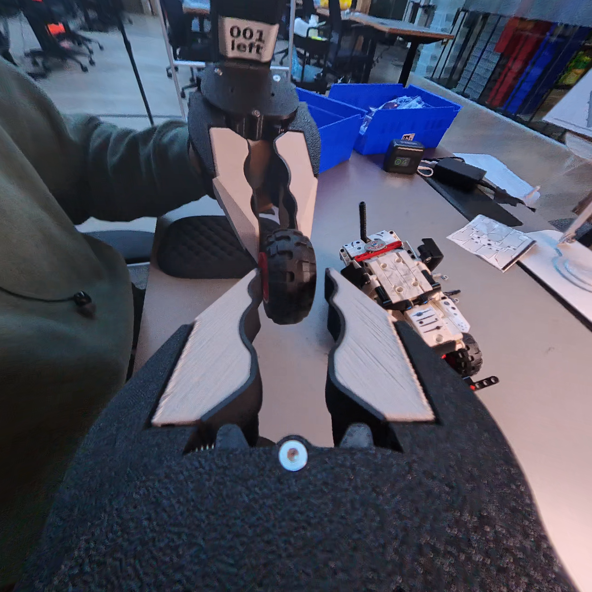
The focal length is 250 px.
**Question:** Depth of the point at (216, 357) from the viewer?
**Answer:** 7.9 cm.

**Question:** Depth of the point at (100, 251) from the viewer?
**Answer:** 31.7 cm.

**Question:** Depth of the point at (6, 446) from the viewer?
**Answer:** 15.9 cm.

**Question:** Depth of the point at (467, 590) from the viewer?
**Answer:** 3.7 cm.

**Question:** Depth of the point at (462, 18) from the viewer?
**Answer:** 401.6 cm.

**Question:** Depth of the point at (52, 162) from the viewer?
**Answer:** 26.8 cm.

